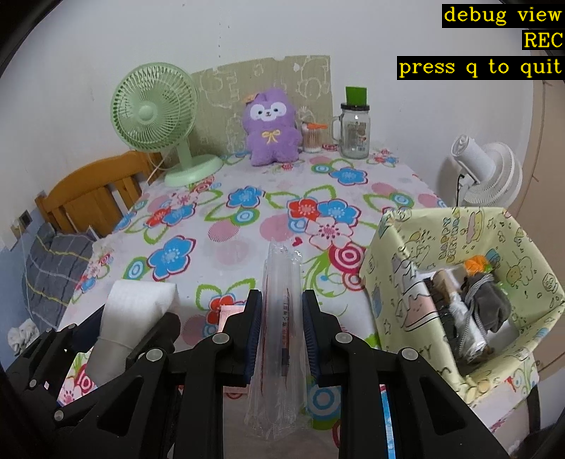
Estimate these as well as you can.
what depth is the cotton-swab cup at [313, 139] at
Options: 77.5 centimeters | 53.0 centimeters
53.0 centimeters
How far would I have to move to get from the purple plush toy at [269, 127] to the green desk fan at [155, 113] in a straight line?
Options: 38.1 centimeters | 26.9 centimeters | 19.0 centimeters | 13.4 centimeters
26.9 centimeters
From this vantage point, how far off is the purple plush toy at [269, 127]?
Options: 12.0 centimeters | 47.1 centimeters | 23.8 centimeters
47.1 centimeters
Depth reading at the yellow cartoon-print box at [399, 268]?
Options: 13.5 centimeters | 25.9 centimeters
13.5 centimeters
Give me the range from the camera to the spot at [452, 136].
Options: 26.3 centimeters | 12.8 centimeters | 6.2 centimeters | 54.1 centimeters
54.1 centimeters
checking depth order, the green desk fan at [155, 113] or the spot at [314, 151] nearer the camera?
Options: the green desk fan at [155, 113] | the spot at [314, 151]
the green desk fan at [155, 113]
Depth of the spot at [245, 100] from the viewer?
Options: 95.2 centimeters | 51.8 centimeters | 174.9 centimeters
51.8 centimeters
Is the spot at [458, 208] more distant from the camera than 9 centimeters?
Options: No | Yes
Yes
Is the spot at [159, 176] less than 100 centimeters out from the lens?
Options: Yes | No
Yes
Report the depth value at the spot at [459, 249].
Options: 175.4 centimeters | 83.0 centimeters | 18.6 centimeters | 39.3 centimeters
18.6 centimeters
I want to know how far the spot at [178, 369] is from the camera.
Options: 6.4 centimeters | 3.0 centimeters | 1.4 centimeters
6.4 centimeters
